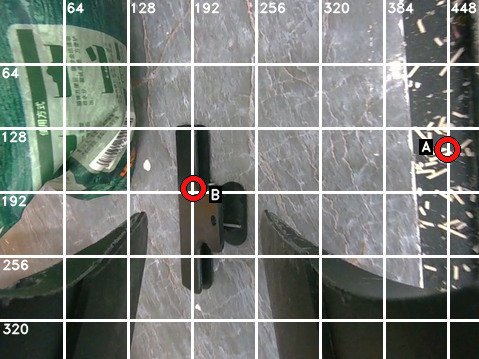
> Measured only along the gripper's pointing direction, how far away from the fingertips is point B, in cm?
3.4
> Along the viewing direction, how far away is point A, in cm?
13.4
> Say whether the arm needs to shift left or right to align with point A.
right
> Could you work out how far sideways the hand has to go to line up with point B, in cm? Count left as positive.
0.7
